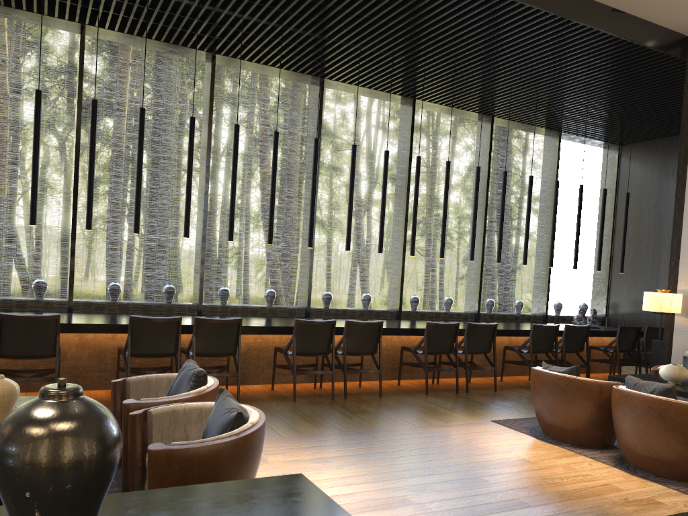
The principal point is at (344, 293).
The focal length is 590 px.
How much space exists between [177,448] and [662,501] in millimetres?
3099

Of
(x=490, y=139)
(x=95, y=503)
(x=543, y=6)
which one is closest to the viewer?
(x=95, y=503)

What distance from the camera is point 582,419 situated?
4860 mm

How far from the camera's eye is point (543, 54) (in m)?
6.76

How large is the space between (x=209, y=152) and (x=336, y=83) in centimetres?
211

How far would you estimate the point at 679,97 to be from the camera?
8.01 meters

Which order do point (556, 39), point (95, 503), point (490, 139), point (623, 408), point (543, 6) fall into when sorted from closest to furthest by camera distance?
point (95, 503) < point (623, 408) < point (543, 6) < point (556, 39) < point (490, 139)

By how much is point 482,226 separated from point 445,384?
3.22m

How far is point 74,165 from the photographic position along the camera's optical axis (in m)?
6.78

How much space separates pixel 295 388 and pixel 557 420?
2485 mm

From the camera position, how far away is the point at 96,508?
1.54 meters

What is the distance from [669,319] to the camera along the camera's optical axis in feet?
22.0

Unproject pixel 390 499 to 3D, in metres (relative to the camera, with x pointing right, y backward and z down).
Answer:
(0.27, -3.54, 1.23)

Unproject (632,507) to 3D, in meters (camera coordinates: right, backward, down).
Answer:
(1.77, -3.66, 1.32)

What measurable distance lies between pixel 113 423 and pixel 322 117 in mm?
7124

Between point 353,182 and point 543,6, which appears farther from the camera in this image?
point 353,182

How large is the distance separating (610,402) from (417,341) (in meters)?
3.07

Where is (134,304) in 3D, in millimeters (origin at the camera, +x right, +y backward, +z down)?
(-2551, -7226, 131)

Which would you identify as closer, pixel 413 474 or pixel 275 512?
pixel 275 512

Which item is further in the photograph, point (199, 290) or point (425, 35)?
point (199, 290)

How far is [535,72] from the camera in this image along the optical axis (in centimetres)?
743

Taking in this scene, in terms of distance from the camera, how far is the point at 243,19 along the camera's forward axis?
248 inches

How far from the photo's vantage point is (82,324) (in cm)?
551
